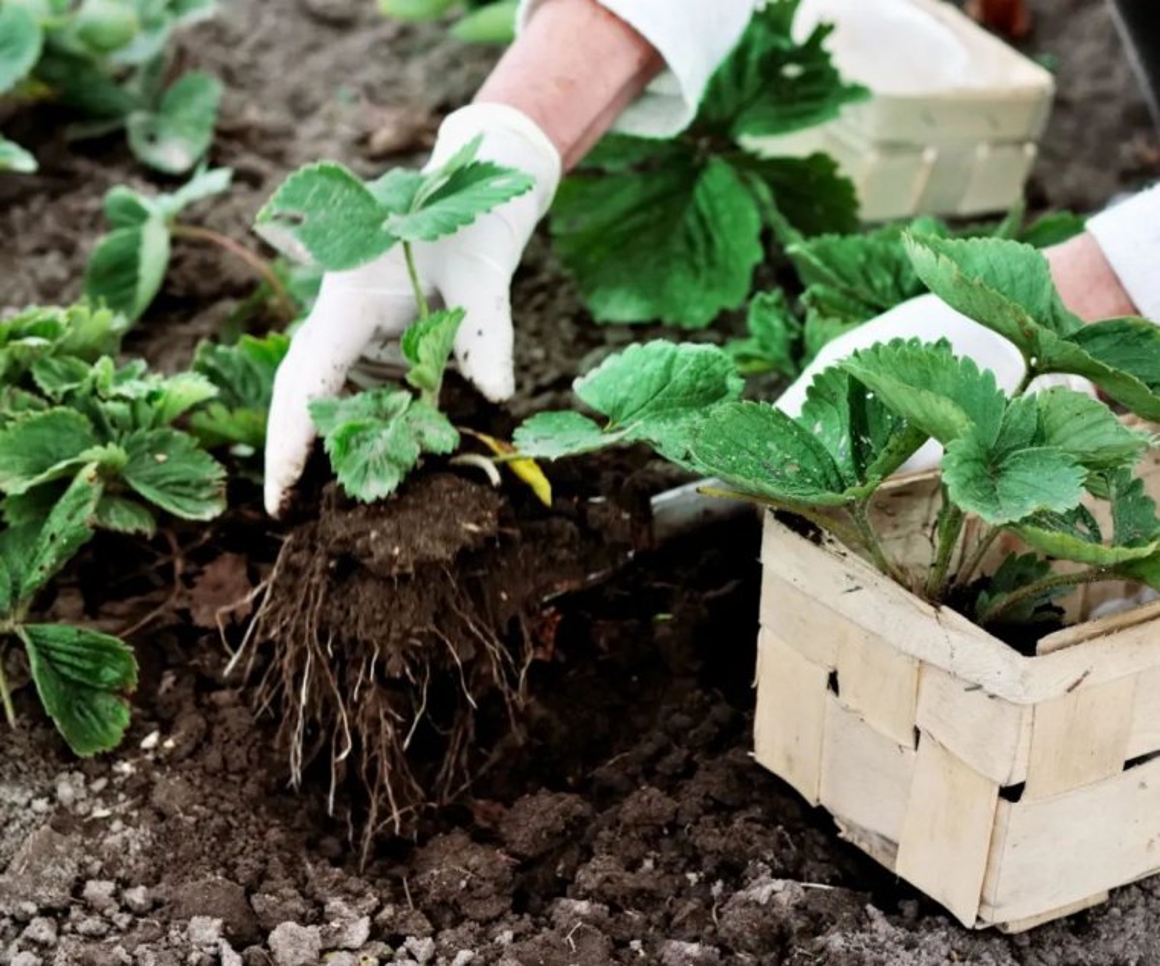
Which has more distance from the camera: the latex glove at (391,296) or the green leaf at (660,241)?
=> the green leaf
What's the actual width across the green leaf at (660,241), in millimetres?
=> 106 mm
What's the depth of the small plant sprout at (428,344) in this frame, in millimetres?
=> 849 mm
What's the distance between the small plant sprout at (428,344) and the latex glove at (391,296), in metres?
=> 0.082 m
